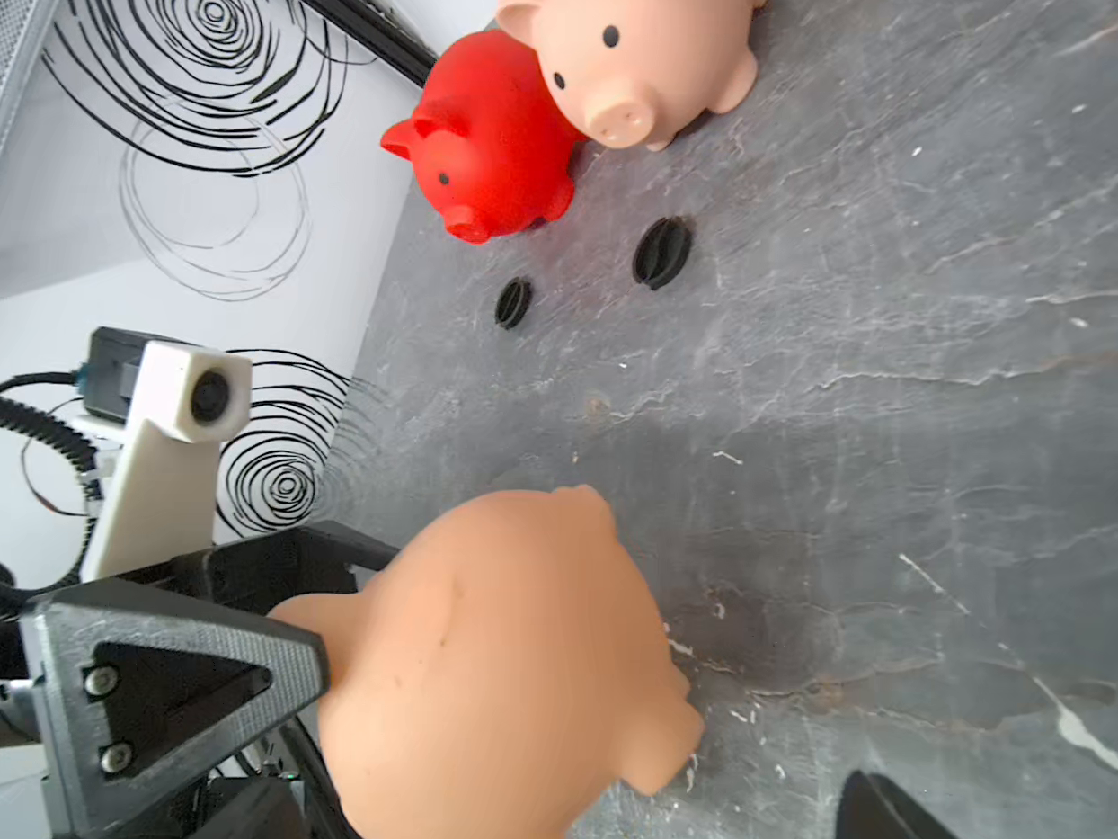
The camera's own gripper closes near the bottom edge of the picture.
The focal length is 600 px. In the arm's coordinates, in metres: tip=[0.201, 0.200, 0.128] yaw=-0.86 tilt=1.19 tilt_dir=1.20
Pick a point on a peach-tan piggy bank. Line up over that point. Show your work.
Peach-tan piggy bank: at (505, 696)
Spot straight below the gripper: (916, 813)
Error right in the image ~ -0.055 m
Error up in the image ~ 0.025 m
Image right, in the arm's axes = (cos(yaw), sin(yaw)) = (cos(-0.86), sin(-0.86)) = (0.652, -0.758)
Image up, in the arm's axes = (-sin(yaw), cos(yaw)) = (0.758, 0.652)
Move = error right * image right + error up * image up = -0.055 * (0.652, -0.758) + 0.025 * (0.758, 0.652) = (-0.017, 0.058) m
New position = tip + move = (0.201, 0.200) + (-0.017, 0.058) = (0.184, 0.258) m
Length of the move = sqrt((-0.017)**2 + 0.058**2) = 0.060 m
Already lined up (within 0.02 m)? 0.060 >= 0.02, so no
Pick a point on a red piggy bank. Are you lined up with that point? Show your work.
Red piggy bank: at (487, 138)
Spot straight below the gripper: (916, 813)
Error right in the image ~ -0.128 m
Error up in the image ~ 0.334 m
Image right, in the arm's axes = (cos(yaw), sin(yaw)) = (cos(-0.86), sin(-0.86)) = (0.652, -0.758)
Image up, in the arm's axes = (-sin(yaw), cos(yaw)) = (0.758, 0.652)
Move = error right * image right + error up * image up = -0.128 * (0.652, -0.758) + 0.334 * (0.758, 0.652) = (0.170, 0.315) m
New position = tip + move = (0.201, 0.200) + (0.170, 0.315) = (0.371, 0.515) m
Length of the move = sqrt(0.170**2 + 0.315**2) = 0.358 m
Lined up (within 0.02 m)? 0.358 >= 0.02, so no
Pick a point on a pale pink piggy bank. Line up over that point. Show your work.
Pale pink piggy bank: at (636, 6)
Spot straight below the gripper: (916, 813)
Error right in the image ~ -0.007 m
Error up in the image ~ 0.279 m
Image right, in the arm's axes = (cos(yaw), sin(yaw)) = (cos(-0.86), sin(-0.86)) = (0.652, -0.758)
Image up, in the arm's axes = (-sin(yaw), cos(yaw)) = (0.758, 0.652)
Move = error right * image right + error up * image up = -0.007 * (0.652, -0.758) + 0.279 * (0.758, 0.652) = (0.207, 0.187) m
New position = tip + move = (0.201, 0.200) + (0.207, 0.187) = (0.408, 0.387) m
Length of the move = sqrt(0.207**2 + 0.187**2) = 0.279 m
Already lined up (within 0.02 m)? 0.279 >= 0.02, so no
